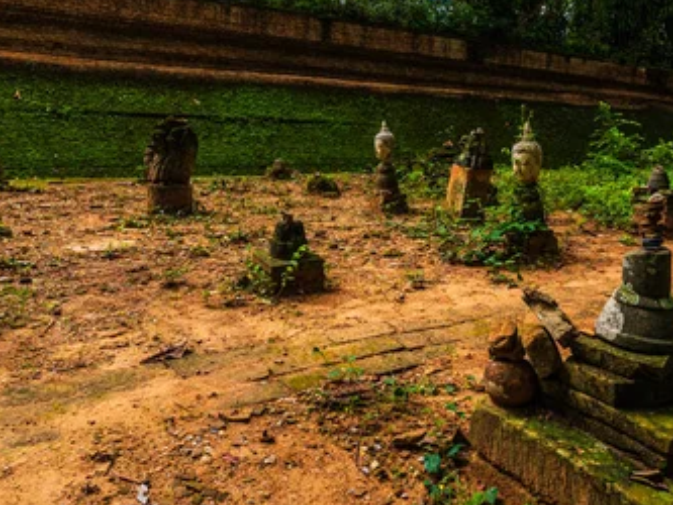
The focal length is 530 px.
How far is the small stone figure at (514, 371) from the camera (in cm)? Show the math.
Edges: (496, 330), (527, 407)
Actual size ≈ 29.9 cm
Size in pixels = sqrt((527 - 496)^2 + (407 - 330)^2) = 83 px
Depth = focal length * actual size / size in pixels = 530 * 29.9 / 83 = 190.9 cm
